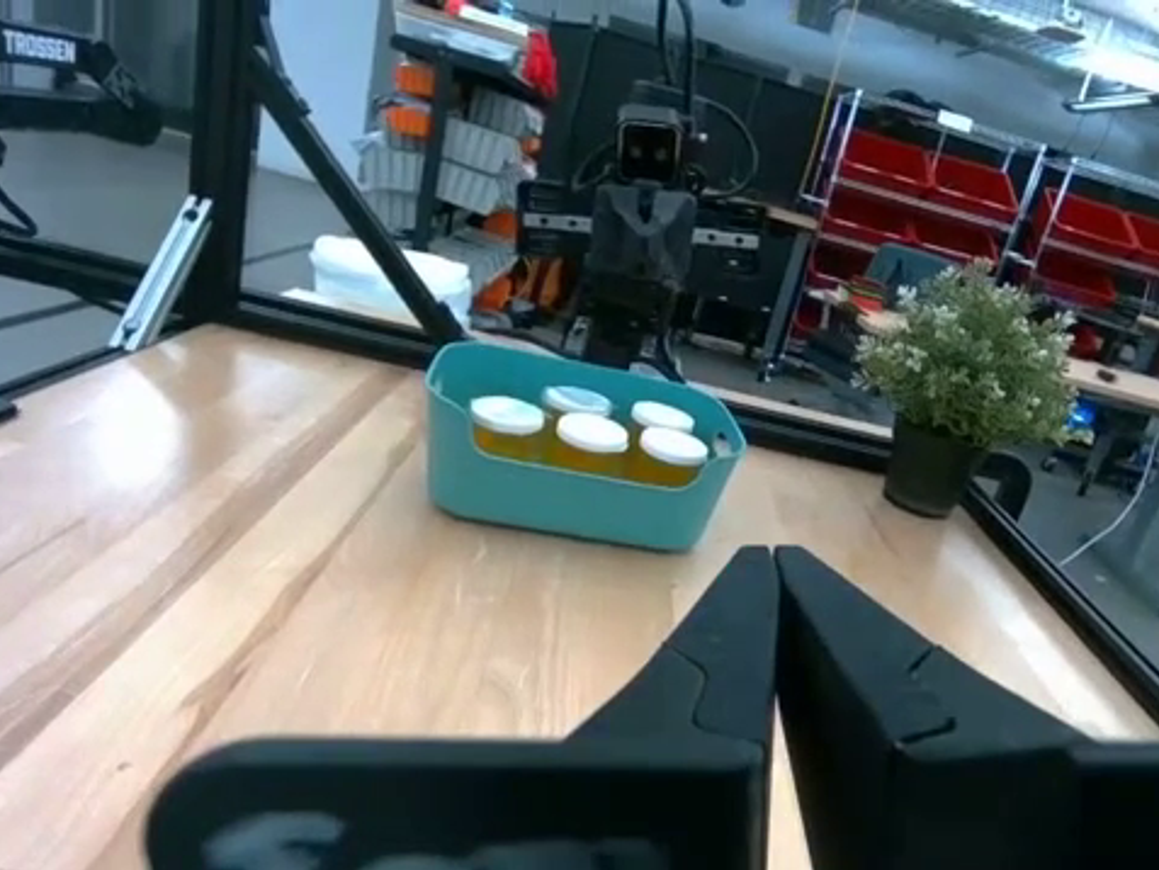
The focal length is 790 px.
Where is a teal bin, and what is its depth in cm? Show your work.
Position in the image: (484, 487)
Edge pixels: (429, 420), (724, 482)
Span in the image = sqrt((724 - 429)**2 + (482 - 420)**2) = 301 px
Actual span ~ 18.1 cm
Distance = focal length * actual span / span in the image = 790 * 18.1 / 301 = 47.5 cm
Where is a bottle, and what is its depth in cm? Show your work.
Position in the image: (506, 421)
Edge pixels: (475, 426), (541, 430)
Span in the image = sqrt((541 - 475)**2 + (430 - 426)**2) = 66 px
Actual span ~ 3.9 cm
Distance = focal length * actual span / span in the image = 790 * 3.9 / 66 = 46.7 cm
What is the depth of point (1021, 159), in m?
4.45
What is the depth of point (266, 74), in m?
0.63
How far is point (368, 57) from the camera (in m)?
4.34
